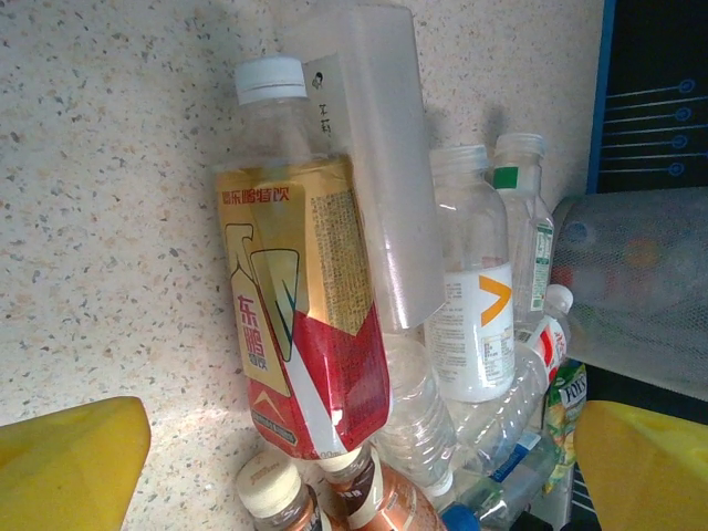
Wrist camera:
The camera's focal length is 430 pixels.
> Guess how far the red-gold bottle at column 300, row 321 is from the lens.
Looks like 7.3 inches.
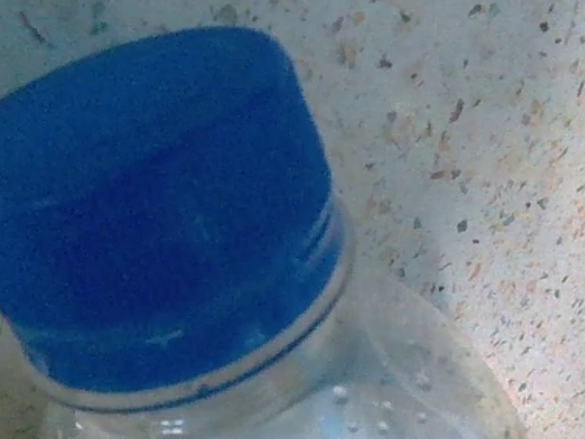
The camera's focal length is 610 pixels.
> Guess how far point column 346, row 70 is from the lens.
Looks like 3.6 inches.
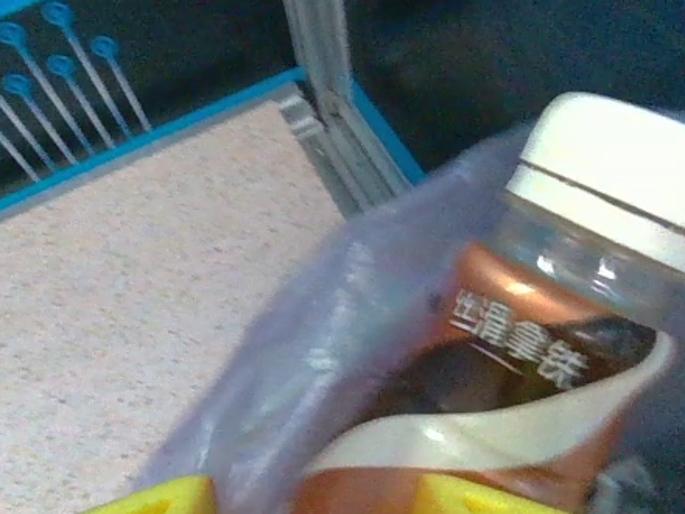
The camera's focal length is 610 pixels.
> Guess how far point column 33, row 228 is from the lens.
Looks like 19.6 inches.
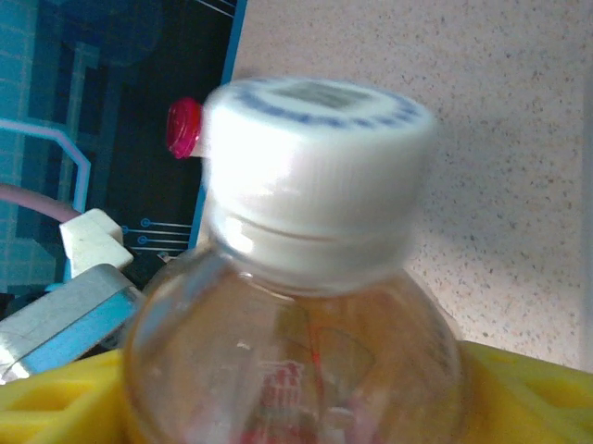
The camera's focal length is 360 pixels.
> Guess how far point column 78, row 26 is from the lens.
Looks like 22.4 inches.
